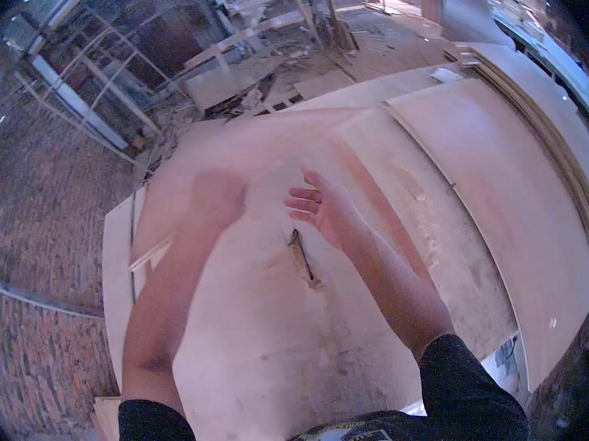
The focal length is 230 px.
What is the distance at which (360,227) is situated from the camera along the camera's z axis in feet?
1.097

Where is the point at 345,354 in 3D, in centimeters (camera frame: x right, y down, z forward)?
(13.8, 35.3, 51.4)

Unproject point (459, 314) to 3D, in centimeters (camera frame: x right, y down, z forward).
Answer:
(46.2, 25.7, 46.6)

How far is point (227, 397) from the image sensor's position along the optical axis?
1.680 ft

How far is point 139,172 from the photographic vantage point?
7.107 feet

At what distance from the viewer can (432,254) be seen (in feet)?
1.850

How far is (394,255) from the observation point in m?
0.316

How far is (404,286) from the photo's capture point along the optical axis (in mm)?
306

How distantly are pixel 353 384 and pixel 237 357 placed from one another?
34.6 cm

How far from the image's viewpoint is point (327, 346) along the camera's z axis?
20.91 inches

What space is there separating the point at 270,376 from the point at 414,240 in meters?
0.569

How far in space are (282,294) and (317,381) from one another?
27.4 cm

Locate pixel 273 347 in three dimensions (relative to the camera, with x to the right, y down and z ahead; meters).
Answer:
(-0.056, 0.355, 0.560)

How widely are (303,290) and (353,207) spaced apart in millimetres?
346

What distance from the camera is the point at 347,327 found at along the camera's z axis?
1.767 feet

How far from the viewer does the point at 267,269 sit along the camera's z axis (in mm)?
651

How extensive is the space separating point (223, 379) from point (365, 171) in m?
0.815
